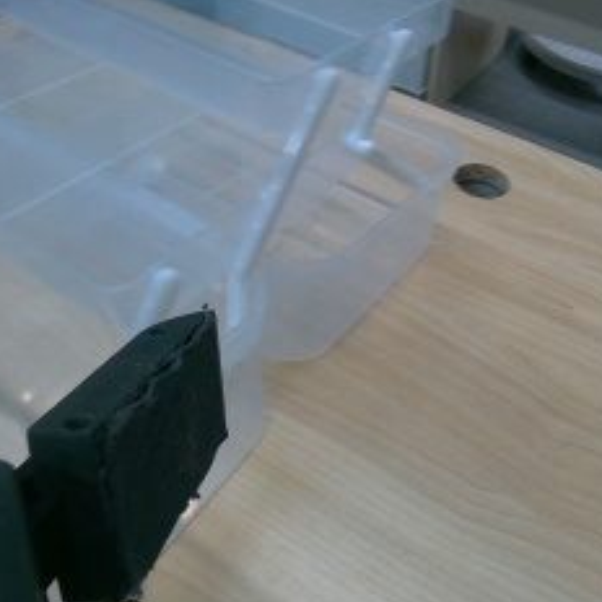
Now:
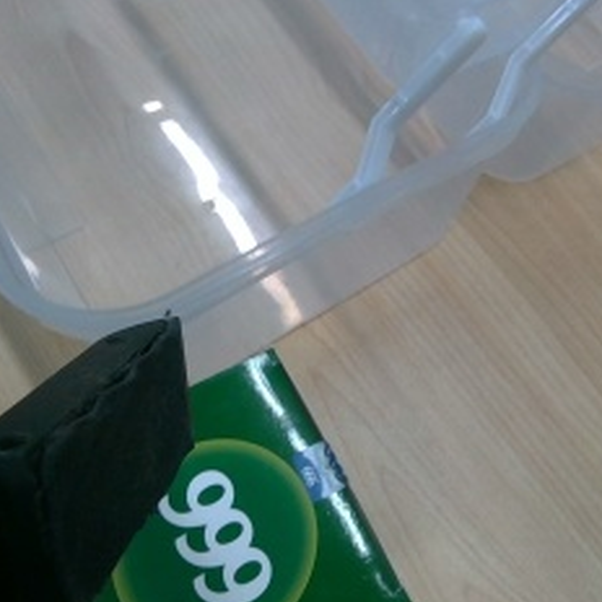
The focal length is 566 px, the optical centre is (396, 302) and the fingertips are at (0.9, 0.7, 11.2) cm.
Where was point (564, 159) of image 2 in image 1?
[352, 320]
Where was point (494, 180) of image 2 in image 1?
[295, 362]
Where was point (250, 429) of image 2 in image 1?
out of view
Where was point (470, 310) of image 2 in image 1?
[310, 485]
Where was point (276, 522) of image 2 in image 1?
out of view
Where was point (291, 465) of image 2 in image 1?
out of view
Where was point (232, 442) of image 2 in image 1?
out of view
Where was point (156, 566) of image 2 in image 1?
out of view
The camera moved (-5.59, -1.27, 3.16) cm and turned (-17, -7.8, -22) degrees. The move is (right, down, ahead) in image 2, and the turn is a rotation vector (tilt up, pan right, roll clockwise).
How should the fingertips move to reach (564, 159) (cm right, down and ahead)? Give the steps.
In image 1: (352, 320)
Lens distortion: small
Corrected for the turn = (352, 320) rotated by (17, 7.8, 22) degrees = (457, 149)
Disparity in x = 457 − 564 = -107 px
Pixels from centre = 457 − 396 = 61 px
Depth = (focal length × move right − pixels from centre × move ahead) ÷ disparity = (566 × (-5.59) − 61 × 3.16) ÷ (-107) = (-3163.94 − 192.76) ÷ (-107) = -3356.7 ÷ (-107) = 31.4 cm
Right of the camera = (x − centre x) × depth ÷ focal length = (564 − 396) × 31.4 ÷ 566 = 9.3 cm
Down from the camera = (y − centre y) × depth ÷ focal length = (159 − 302) × 31.4 ÷ 566 = -7.9 cm
From the fingertips = (right, down, depth) − fingertips = (9.3, -7.9, 31.4) − (0.9, 0.7, 11.2) = (8.4, -8.6, 20.2) cm
Would the fingertips close on that exact spot? no
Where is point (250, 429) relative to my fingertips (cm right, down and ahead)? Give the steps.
In image 1: out of view, so can't triangulate
Depth ≈ 16.5 cm
Right of the camera = (x − centre x) × depth ÷ focal length = (250 − 396) × 16.5 ÷ 566 = -4.3 cm
Down from the camera = (y − centre y) × depth ÷ focal length = (429 − 302) × 16.5 ÷ 566 = 3.7 cm
From the fingertips = (right, down, depth) − fingertips = (-4.3, 3.7, 16.5) − (0.9, 0.7, 11.2) = (-5.2, 3.0, 5.3) cm
Would the fingertips close on that exact spot? no
